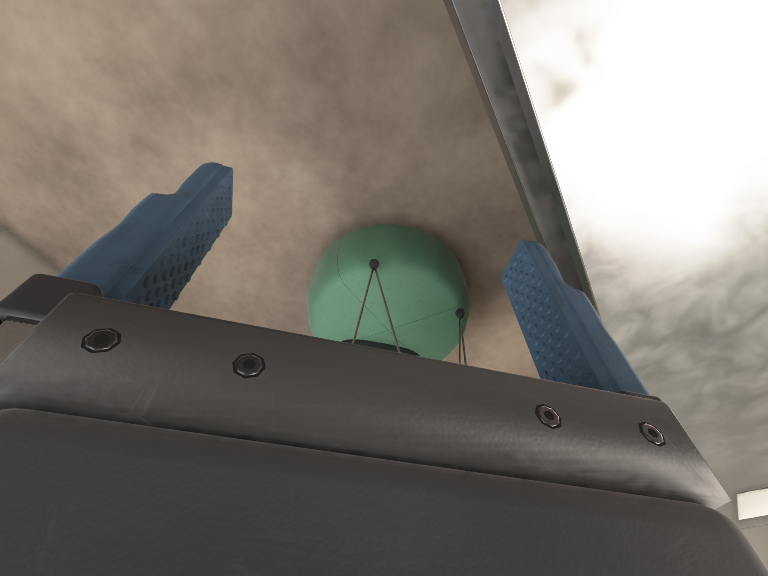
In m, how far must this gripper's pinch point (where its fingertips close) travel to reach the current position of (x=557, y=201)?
0.27

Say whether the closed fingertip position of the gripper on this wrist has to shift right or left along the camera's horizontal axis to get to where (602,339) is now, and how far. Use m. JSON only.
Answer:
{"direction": "right", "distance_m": 0.065}

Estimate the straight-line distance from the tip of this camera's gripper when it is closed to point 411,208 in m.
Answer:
1.07

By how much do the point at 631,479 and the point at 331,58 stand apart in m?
1.08

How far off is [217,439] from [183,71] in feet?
3.87

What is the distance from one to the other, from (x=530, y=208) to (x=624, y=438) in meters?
0.38

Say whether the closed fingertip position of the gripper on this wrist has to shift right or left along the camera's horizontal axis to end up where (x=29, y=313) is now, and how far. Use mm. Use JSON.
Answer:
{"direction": "left", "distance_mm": 59}

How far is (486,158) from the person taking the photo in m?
1.10

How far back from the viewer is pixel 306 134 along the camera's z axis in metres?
1.06

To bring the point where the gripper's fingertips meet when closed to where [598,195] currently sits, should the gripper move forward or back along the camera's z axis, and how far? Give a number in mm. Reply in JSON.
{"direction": "forward", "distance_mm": 182}

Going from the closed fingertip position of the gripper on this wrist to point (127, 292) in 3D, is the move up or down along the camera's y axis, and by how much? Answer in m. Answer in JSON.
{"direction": "down", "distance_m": 0.025}

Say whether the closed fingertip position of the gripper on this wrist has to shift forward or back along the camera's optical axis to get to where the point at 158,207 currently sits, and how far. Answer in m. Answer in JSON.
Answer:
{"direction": "back", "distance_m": 0.046}

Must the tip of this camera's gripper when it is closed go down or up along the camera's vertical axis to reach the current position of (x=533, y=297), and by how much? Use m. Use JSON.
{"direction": "down", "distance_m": 0.027}

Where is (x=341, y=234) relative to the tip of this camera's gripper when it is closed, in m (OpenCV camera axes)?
(-0.136, -0.150, 1.102)

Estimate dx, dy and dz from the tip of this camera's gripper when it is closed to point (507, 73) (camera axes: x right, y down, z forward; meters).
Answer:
(0.107, -0.159, 0.178)

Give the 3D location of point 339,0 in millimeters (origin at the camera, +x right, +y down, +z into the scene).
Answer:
(-101, -653, 878)

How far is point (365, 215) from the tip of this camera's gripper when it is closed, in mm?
1080

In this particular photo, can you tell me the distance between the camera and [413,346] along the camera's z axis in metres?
1.26

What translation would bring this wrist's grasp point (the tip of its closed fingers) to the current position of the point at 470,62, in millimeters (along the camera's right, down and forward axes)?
(80, -180, 199)

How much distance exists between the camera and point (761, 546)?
1484 millimetres
